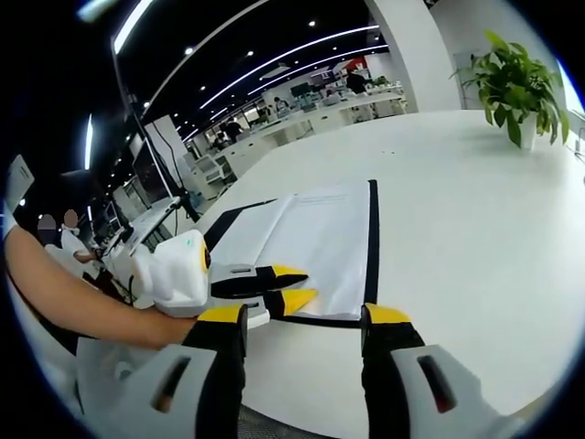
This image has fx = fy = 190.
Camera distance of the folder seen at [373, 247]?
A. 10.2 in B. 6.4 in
A

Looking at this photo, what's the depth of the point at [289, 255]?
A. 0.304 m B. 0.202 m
A

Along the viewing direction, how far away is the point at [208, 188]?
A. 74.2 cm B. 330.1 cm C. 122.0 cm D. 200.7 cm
B

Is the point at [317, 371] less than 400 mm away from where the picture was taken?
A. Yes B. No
A

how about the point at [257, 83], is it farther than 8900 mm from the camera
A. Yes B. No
B

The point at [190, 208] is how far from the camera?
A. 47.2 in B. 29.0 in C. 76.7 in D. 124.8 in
B

